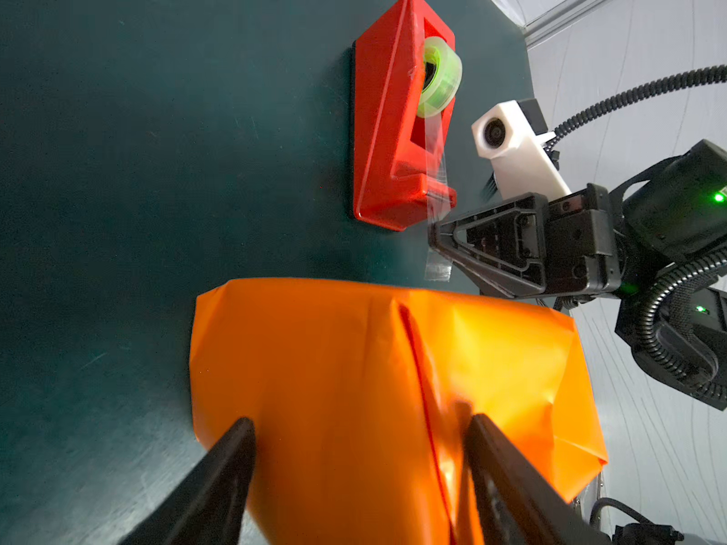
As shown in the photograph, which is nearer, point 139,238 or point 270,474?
point 270,474

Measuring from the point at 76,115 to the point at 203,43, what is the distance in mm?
83

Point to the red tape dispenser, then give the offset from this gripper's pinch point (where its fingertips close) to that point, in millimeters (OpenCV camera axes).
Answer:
(388, 141), offset (20, -138, 128)

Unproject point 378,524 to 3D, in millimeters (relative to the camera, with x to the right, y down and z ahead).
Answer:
(3, 54, 72)

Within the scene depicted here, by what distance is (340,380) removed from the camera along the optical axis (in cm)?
8.6

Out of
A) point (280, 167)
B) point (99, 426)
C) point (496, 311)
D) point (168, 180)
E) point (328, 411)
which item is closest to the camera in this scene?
point (328, 411)

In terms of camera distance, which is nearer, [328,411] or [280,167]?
[328,411]

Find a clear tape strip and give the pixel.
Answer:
(438, 267)

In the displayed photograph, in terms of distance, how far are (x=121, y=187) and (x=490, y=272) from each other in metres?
0.211

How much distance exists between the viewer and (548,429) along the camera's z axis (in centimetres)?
11.7

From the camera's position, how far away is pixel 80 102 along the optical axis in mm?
139

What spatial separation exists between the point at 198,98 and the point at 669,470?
0.899 meters

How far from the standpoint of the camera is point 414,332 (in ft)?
0.261

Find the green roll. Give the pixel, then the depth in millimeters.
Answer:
(440, 76), 213 millimeters

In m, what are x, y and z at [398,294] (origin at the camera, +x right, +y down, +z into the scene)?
(0.009, 0.005, 0.083)

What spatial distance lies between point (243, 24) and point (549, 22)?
24.98 inches

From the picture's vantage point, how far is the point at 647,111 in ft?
1.697

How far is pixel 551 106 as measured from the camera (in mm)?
604

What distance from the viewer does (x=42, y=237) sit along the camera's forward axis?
12.8 centimetres

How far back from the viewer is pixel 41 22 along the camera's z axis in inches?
5.20
